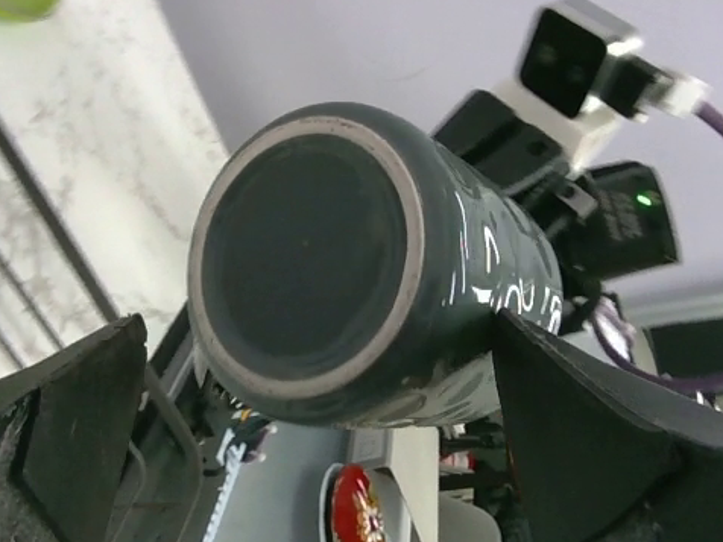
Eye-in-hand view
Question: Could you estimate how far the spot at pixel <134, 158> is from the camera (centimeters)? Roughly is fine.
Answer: 54 centimeters from the camera.

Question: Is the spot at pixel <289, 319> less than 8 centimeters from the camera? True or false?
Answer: false

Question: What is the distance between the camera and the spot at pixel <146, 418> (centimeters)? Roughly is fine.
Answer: About 49 centimeters from the camera.

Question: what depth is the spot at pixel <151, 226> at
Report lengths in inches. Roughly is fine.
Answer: Around 21 inches.

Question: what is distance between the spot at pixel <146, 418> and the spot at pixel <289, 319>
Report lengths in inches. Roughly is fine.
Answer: Approximately 16 inches.

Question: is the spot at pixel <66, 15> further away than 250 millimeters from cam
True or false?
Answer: true

